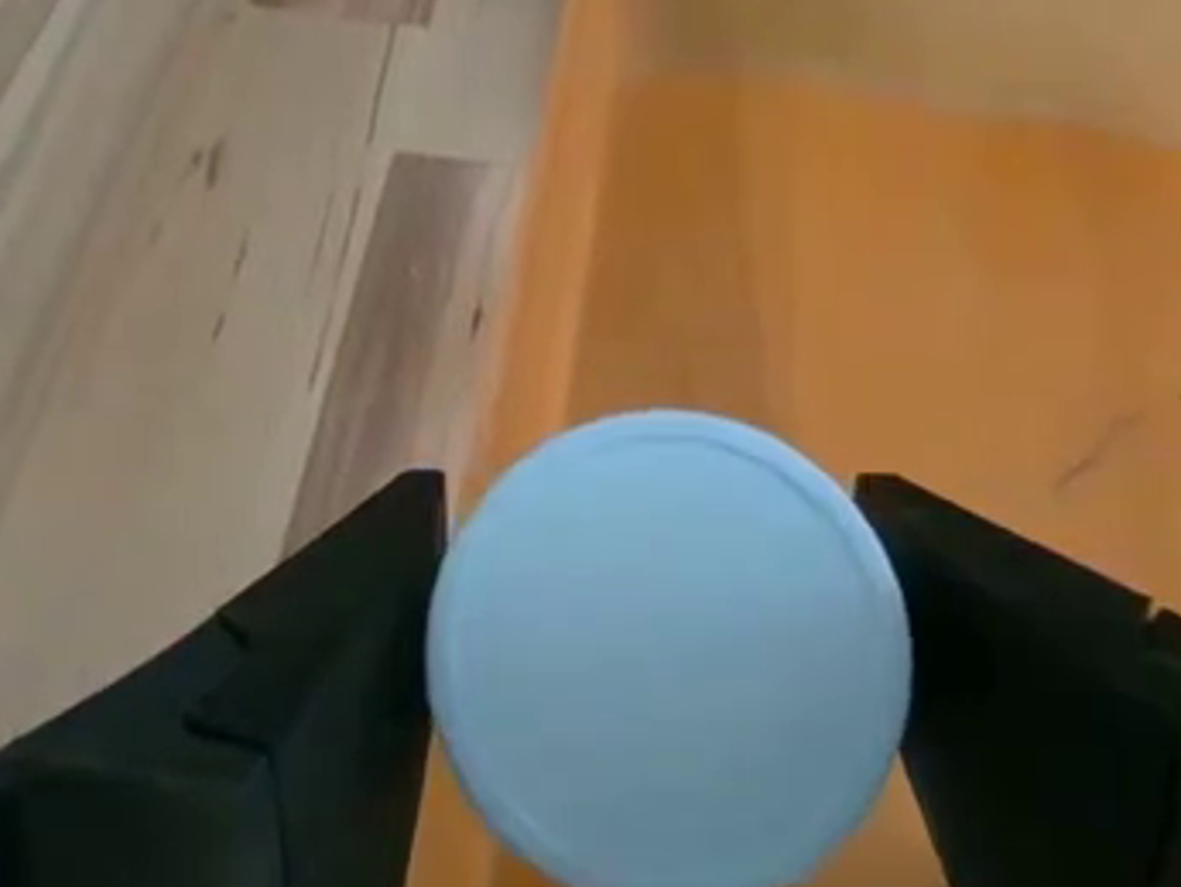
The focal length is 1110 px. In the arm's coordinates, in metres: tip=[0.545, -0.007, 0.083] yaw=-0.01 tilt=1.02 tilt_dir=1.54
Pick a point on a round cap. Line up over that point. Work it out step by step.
Round cap: pixel (669, 529)
Spot straight below the gripper: (599, 762)
Error right in the image: about -0.003 m
Error up in the image: about -0.014 m, ignoring height (the point only appears above the landing spot because of the viewpoint)
Image right, in the arm's axes = (cos(yaw), sin(yaw)) = (cos(-0.01), sin(-0.01)) = (1.000, -0.010)
Image up, in the arm's axes = (-sin(yaw), cos(yaw)) = (0.010, 1.000)
Move = error right * image right + error up * image up = -0.003 * (1.000, -0.010) + (-0.014) * (0.010, 1.000) = (-0.003, -0.014) m
Goal = tip + move = (0.545, -0.007) + (-0.003, -0.014) = (0.542, -0.021) m
Distance to move = sqrt((-0.003)^2 + (-0.014)^2) = 0.014 m
Lined up to begin with (within 0.02 m)? 0.014 < 0.02, so yes
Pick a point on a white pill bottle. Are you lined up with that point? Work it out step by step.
White pill bottle: pixel (669, 659)
Spot straight below the gripper: (599, 762)
Error right in the image: about -0.003 m
Error up in the image: about -0.022 m, ignoring height (the point only appears above the landing spot because of the viewpoint)
Image right, in the arm's axes = (cos(yaw), sin(yaw)) = (cos(-0.01), sin(-0.01)) = (1.000, -0.010)
Image up, in the arm's axes = (-sin(yaw), cos(yaw)) = (0.010, 1.000)
Move = error right * image right + error up * image up = -0.003 * (1.000, -0.010) + (-0.022) * (0.010, 1.000) = (-0.003, -0.022) m
Goal = tip + move = (0.545, -0.007) + (-0.003, -0.022) = (0.542, -0.029) m
Distance to move = sqrt((-0.003)^2 + (-0.022)^2) = 0.022 m
Lined up (within 0.02 m)? 0.022 >= 0.02, so no
